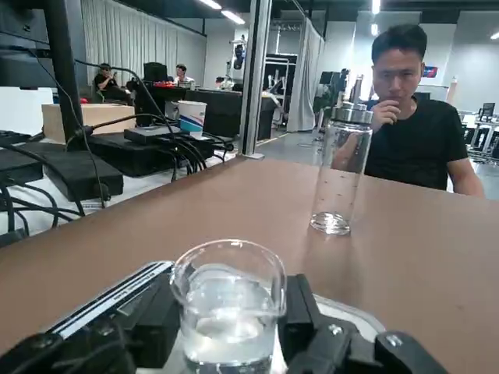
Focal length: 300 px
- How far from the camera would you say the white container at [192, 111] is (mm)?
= 718
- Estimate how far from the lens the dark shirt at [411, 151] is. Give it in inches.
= 45.7
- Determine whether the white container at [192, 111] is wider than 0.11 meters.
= no
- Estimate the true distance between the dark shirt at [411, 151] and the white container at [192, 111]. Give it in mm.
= 877
